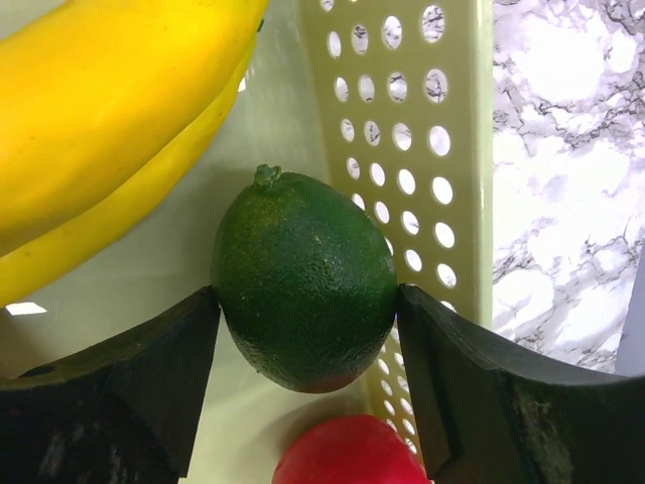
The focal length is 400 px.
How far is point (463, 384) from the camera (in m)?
0.082
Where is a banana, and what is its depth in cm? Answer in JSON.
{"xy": [104, 80], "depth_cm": 7.5}
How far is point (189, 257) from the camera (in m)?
0.157
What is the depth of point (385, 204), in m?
0.145
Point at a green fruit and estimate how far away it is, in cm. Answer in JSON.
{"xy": [303, 276], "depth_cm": 11.4}
